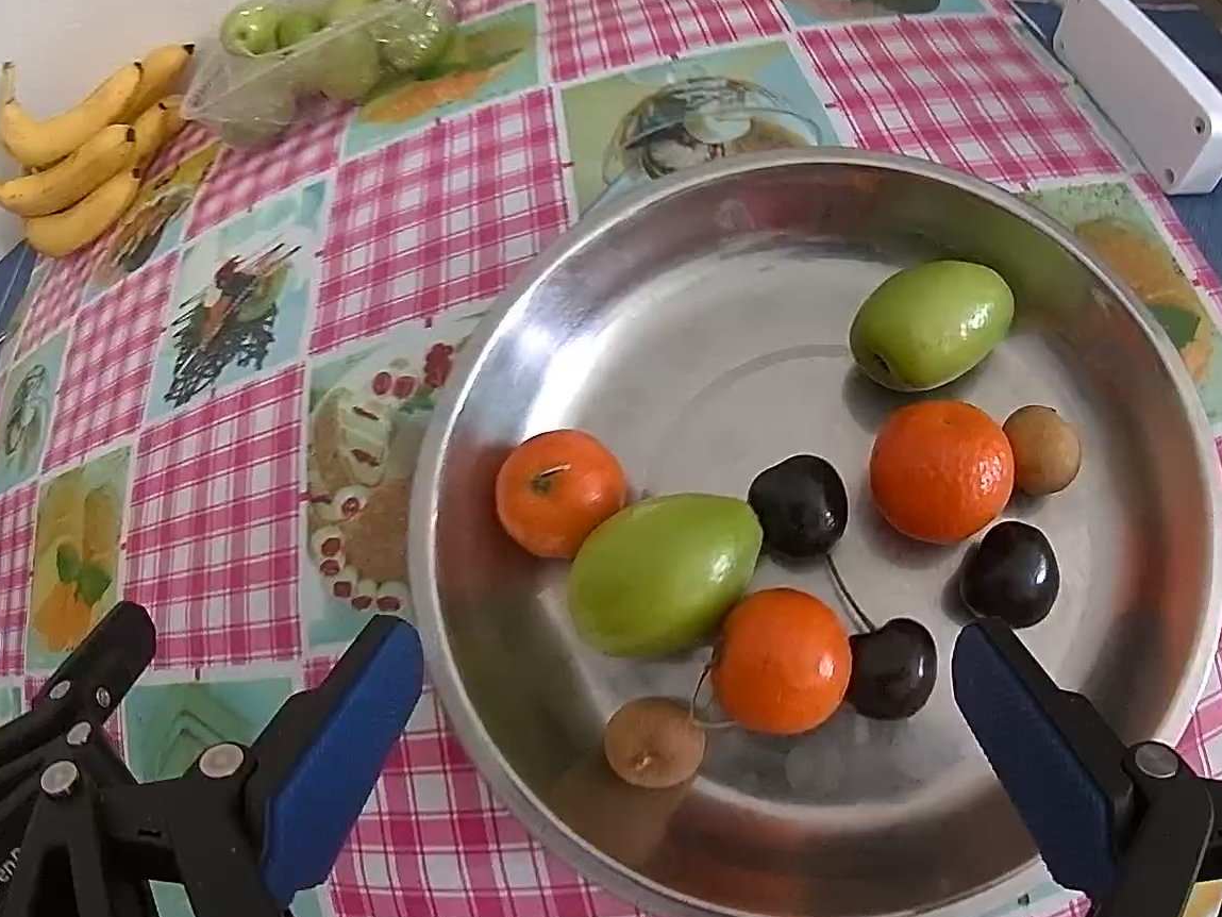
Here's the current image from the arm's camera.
Which direction word would mislead someone about where the orange at pixel [942, 468] is relative to the green fruit at pixel [659, 573], right or left?
Answer:
left
If the tangerine at pixel [558, 482] tows the orange at pixel [942, 468] behind it, which way is the pair heading in the image, left or right?
Answer:
left
